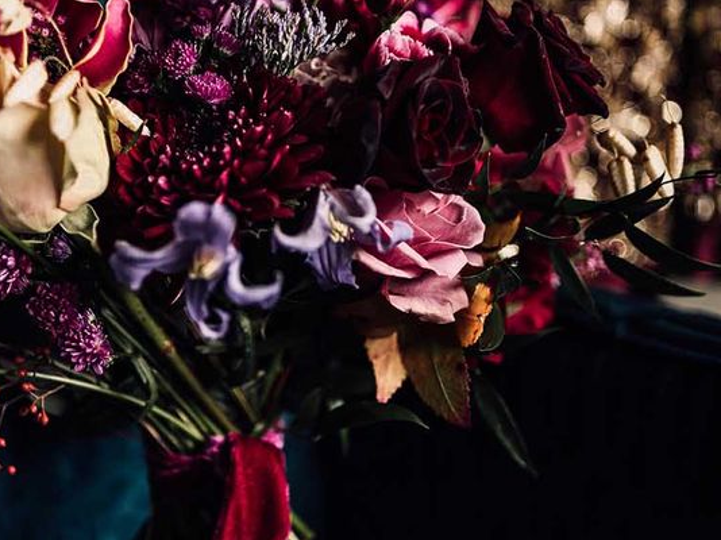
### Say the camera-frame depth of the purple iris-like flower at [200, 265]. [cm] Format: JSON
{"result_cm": 54.3}

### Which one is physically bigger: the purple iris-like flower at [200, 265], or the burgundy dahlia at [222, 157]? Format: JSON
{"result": "burgundy dahlia"}

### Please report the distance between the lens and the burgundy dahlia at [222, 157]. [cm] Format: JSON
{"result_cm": 57.1}

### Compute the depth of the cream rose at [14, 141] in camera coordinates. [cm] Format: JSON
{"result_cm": 53.1}

